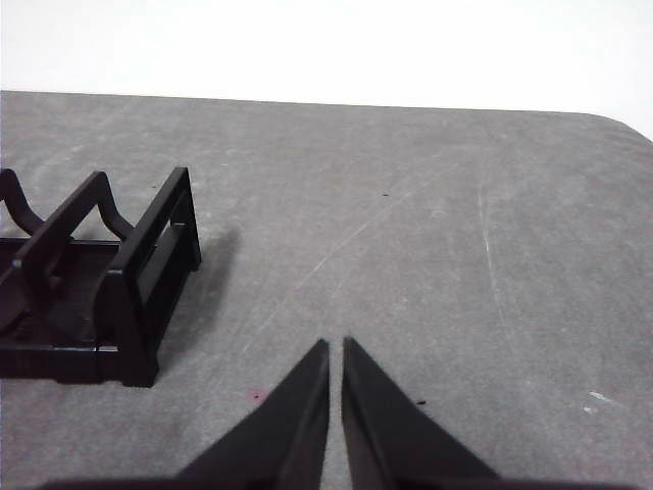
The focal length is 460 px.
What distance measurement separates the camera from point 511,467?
0.224 m

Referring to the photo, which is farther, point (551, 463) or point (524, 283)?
point (524, 283)

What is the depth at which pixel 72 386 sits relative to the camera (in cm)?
25.2

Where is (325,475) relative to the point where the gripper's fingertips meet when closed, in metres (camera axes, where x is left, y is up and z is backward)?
(0.005, -0.079, -0.094)

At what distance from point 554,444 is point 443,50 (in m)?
0.568

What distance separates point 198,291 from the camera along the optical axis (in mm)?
322

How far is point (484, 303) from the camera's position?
32.5cm

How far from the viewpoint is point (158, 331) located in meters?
0.271

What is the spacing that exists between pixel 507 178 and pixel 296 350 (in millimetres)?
336

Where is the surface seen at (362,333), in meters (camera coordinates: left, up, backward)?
(-0.018, -0.058, -0.295)

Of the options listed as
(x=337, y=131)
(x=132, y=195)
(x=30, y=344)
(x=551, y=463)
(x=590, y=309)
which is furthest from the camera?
(x=337, y=131)

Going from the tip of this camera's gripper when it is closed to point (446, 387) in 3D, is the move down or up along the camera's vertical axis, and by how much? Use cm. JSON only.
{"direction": "down", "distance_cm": 5.2}

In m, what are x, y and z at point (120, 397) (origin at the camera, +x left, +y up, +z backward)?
(0.114, -0.082, -0.247)

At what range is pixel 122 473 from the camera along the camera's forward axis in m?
0.213

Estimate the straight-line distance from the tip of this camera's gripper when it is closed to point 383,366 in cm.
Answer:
15.8

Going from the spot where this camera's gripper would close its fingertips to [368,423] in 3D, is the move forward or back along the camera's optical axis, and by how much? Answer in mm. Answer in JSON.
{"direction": "back", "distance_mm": 43}

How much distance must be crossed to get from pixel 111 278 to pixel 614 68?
0.738 m

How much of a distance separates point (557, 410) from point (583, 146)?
45.3cm

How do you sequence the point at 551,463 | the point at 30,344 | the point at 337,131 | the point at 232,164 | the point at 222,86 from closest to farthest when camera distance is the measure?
the point at 551,463 < the point at 30,344 < the point at 232,164 < the point at 337,131 < the point at 222,86

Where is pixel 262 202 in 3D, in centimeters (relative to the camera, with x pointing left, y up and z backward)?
(6.8, 3.9, -43.2)

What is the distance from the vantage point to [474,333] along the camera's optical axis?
0.983 ft

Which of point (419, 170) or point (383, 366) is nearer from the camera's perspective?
point (383, 366)

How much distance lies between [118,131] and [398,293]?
0.424 meters

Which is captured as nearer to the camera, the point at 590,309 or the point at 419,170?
the point at 590,309

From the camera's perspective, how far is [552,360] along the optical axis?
11.12 inches

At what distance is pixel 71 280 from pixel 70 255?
2.2cm

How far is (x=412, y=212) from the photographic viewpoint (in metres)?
0.428
